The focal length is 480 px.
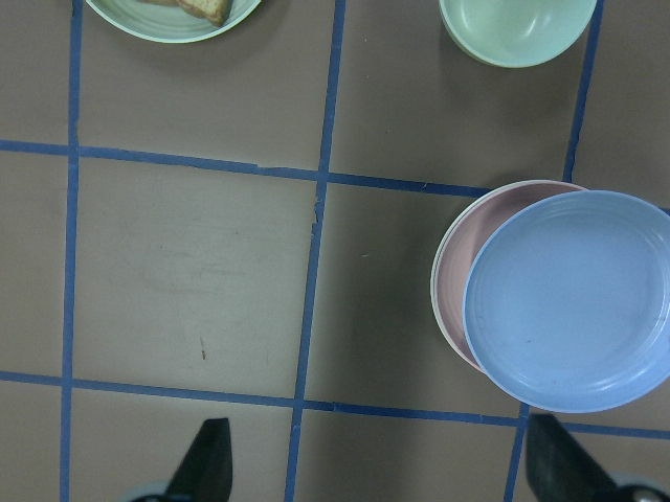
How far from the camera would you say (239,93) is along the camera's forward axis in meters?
0.47

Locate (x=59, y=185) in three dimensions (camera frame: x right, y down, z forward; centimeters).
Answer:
(-27.7, -6.4, 47.7)

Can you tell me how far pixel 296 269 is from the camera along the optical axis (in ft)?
1.62

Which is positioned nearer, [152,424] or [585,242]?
[585,242]

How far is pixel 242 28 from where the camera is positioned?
457mm

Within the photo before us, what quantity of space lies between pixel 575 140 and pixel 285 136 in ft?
0.94

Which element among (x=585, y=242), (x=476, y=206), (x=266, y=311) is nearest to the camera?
(x=585, y=242)

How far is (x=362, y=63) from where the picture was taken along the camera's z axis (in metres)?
0.47

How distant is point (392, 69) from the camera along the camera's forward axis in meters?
0.47

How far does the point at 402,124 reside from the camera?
474 millimetres

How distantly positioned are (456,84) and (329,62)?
0.411ft

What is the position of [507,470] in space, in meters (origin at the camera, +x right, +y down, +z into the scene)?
(0.185, 0.243, 0.533)

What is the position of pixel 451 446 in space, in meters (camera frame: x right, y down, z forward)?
(0.122, 0.214, 0.527)

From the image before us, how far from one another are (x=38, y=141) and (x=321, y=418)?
0.40 m

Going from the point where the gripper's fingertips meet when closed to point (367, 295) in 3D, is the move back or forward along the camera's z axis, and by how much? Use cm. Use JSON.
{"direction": "forward", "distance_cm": 33.9}

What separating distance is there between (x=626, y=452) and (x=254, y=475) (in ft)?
1.34

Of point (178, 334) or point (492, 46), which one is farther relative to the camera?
point (178, 334)

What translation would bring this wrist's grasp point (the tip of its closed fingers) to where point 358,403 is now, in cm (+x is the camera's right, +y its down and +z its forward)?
(0.8, 10.5, 35.6)

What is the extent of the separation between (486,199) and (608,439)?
308mm

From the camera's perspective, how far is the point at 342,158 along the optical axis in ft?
1.57

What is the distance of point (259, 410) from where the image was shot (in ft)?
1.69

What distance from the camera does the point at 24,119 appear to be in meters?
0.47

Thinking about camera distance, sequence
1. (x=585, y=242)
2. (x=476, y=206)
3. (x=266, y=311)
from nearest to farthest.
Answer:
(x=585, y=242), (x=476, y=206), (x=266, y=311)

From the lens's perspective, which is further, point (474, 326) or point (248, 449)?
point (248, 449)

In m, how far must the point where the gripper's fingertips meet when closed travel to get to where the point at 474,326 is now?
0.30

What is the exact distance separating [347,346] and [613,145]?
1.103ft

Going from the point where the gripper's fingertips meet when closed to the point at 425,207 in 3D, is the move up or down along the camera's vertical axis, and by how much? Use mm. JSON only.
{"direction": "up", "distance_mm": 101}
